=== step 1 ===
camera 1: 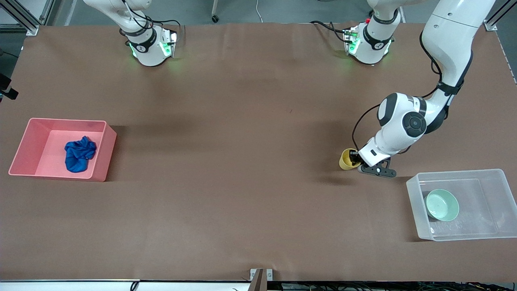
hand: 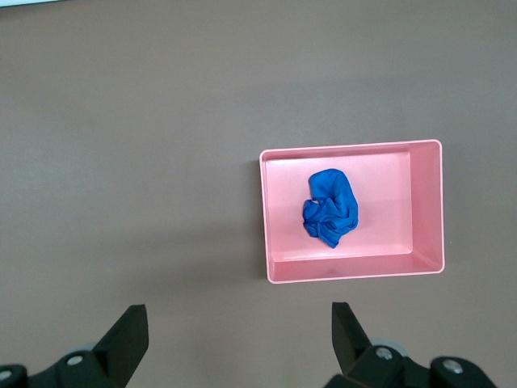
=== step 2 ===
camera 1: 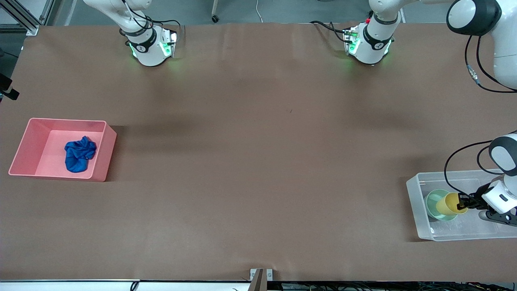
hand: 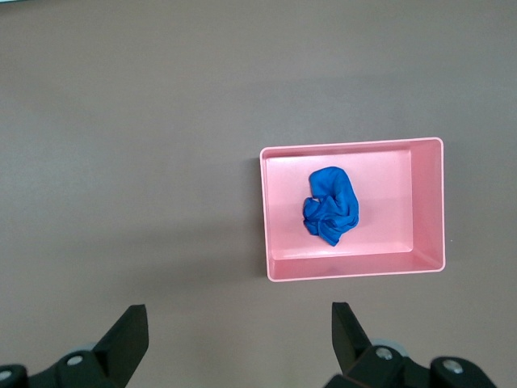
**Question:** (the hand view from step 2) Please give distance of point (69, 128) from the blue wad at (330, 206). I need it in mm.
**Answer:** It comes to 559 mm.

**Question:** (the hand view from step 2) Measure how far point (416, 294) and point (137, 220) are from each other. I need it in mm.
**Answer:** Looks like 614 mm.

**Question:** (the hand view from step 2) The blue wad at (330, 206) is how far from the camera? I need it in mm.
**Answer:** 611 mm, roughly.

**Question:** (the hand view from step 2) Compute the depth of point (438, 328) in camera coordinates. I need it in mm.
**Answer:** Point (438, 328) sits about 666 mm away.

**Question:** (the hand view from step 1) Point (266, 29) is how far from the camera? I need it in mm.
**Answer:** 628 mm from the camera.

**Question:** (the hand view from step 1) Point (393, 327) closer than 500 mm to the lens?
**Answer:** no

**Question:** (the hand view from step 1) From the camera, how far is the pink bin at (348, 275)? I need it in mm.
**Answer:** It's about 576 mm away.

